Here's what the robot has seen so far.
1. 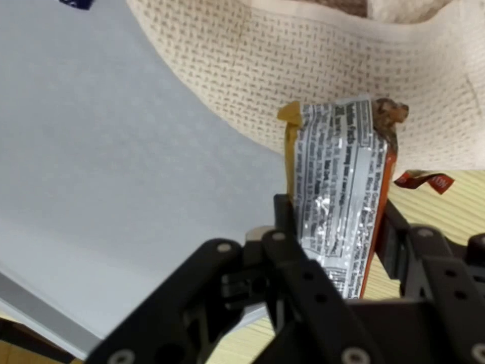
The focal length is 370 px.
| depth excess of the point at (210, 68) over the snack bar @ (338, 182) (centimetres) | 5.1 |
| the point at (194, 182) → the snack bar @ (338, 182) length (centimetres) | 14.4 |
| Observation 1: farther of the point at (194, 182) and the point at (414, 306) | point at (194, 182) |
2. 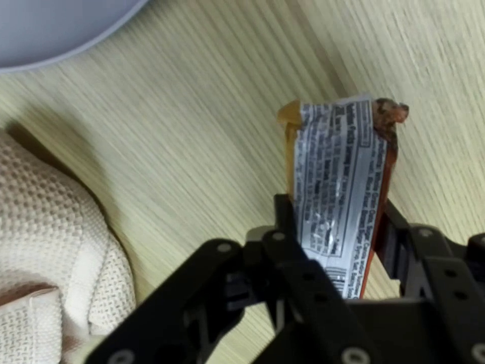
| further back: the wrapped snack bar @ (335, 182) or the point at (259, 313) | point at (259, 313) |
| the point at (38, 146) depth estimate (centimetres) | 22.8 |
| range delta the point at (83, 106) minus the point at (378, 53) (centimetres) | 3.2 |
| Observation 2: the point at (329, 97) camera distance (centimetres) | 19.4 |
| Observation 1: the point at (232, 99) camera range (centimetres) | 19.7 |
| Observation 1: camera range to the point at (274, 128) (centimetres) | 19.9 |
